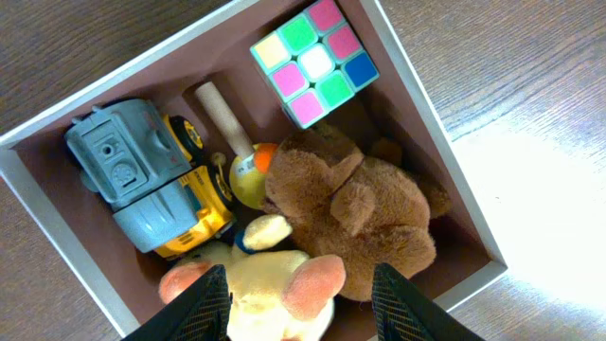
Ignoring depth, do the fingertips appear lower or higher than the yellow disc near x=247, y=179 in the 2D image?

Lower.

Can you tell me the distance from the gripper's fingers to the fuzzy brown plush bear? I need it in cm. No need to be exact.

8

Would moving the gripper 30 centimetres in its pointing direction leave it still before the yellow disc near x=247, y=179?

Nope.

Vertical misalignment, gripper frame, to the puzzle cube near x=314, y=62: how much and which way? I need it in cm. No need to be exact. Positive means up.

5

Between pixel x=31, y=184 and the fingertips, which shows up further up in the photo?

Pixel x=31, y=184.

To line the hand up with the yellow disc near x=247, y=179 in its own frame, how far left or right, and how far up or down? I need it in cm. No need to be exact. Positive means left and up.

4, -3

